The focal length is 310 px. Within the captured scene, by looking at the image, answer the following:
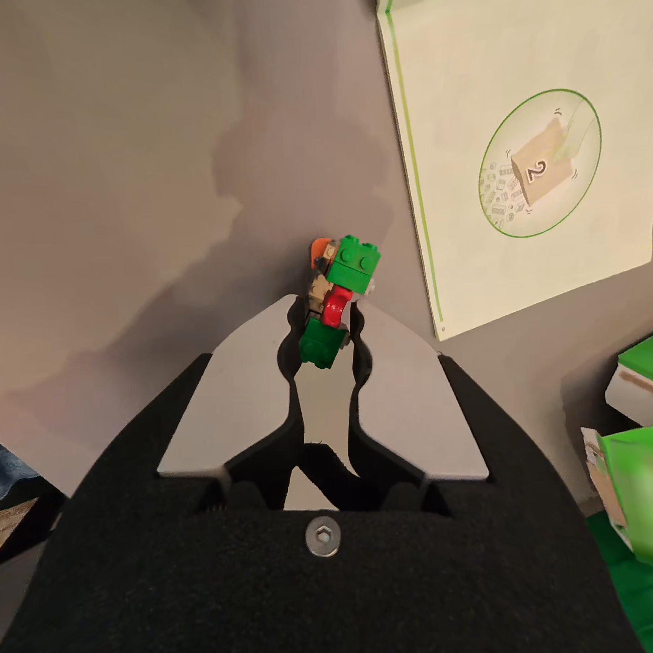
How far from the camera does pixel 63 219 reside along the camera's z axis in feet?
0.555

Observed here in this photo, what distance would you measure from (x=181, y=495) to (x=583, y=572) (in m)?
0.070

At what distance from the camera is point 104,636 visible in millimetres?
40

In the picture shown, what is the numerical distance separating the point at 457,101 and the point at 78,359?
284 mm

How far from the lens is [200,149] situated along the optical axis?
0.166 metres

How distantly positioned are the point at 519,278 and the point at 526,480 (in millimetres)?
209

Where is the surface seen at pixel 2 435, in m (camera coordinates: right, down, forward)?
(-0.228, 0.076, 0.216)

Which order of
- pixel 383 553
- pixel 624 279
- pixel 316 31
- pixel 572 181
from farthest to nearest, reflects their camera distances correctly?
pixel 624 279 → pixel 572 181 → pixel 316 31 → pixel 383 553

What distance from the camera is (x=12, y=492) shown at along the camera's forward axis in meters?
0.459

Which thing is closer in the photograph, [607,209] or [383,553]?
[383,553]

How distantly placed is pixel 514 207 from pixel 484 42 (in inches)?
3.69

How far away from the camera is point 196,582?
1.75 inches

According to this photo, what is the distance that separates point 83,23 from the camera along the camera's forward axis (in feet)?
0.456

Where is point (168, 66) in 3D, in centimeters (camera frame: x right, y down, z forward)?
(-7.8, -12.8, 15.0)

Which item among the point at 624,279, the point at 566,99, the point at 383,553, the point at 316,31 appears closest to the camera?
the point at 383,553

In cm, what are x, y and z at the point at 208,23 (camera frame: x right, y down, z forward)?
(-5.7, -14.5, 14.6)

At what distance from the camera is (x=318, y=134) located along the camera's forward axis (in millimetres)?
172

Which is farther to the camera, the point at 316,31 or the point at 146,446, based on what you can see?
the point at 316,31

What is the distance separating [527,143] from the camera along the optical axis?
0.190 m

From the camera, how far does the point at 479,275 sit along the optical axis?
223 millimetres

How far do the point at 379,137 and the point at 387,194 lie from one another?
0.032 meters

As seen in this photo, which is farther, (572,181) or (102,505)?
(572,181)

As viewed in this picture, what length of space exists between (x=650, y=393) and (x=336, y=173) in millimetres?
308
